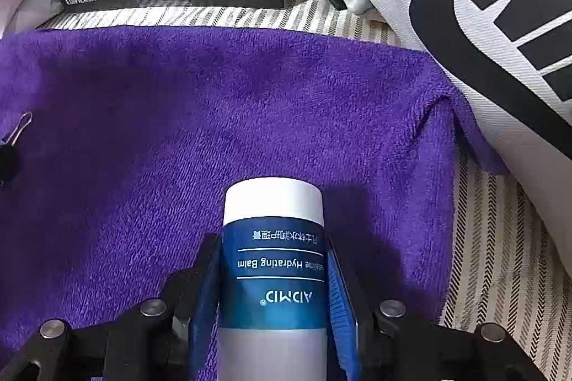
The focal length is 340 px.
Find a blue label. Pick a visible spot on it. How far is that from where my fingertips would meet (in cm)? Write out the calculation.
Where the fingertips would meet: pixel (276, 250), depth ≈ 12.9 cm
Blue label: pixel (273, 286), depth ≈ 9.3 cm
Forward = object depth - fingertip depth = 9.3 - 12.9 = -3.6 cm
Right of the fingertips ≈ -0.1 cm
Down from the fingertips ≈ 0.1 cm
Total distance = sqrt(forward^2 + right^2 + down^2) = sqrt((-3.6)^2 + (-0.1)^2 + 0.1^2) = 3.6 cm
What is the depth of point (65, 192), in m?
0.158
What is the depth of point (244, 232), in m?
0.102
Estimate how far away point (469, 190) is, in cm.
13.7
